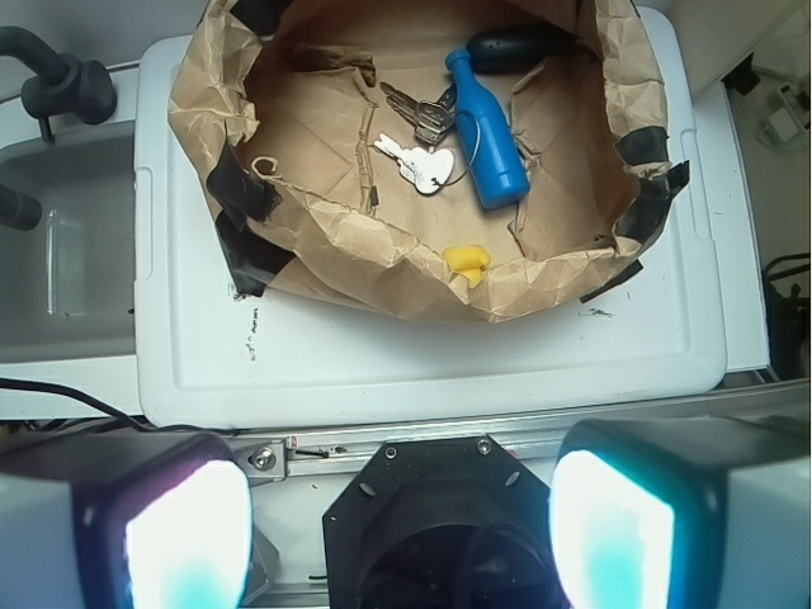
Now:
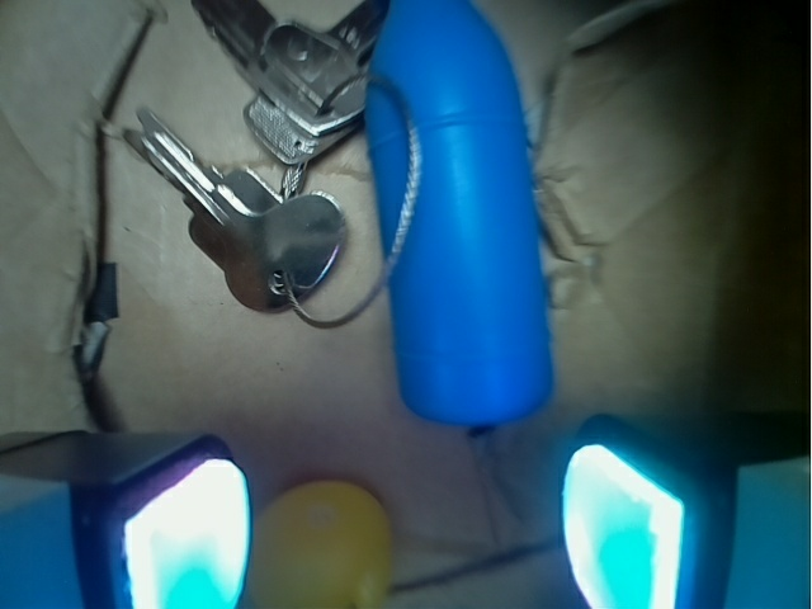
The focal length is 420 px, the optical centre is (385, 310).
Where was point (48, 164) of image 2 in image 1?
[348, 156]
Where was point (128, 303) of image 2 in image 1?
[382, 199]
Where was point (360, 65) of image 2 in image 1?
[449, 110]
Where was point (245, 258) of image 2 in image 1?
[420, 176]
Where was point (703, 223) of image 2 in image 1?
[575, 139]
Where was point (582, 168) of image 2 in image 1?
[527, 129]
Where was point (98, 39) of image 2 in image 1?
[358, 115]
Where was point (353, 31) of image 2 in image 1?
[444, 101]
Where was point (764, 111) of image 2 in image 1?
[590, 96]
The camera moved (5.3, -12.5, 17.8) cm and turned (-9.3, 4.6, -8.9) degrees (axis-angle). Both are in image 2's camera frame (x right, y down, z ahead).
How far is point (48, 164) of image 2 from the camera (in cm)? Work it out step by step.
Match in image 1: (348, 156)
Lens distortion: too large to triangulate
Estimated depth ≈ 9.4 cm
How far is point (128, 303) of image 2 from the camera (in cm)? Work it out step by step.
Match in image 1: (382, 199)
Lens distortion: small
Without the rotation = (382, 199) rotated by (9.3, -4.6, 8.9) degrees = (371, 120)
Disparity in x = 371 - 128 = 243 px
Pixels from centre = 371 - 385 = -14 px
Depth = (focal length · move right - pixels from centre · move ahead) / disparity = (420 · 5.3 - (-14) · 17.8) / 243 = (2226 - (-249.2)) / 243 = 2475.2 / 243 = 10.2 cm
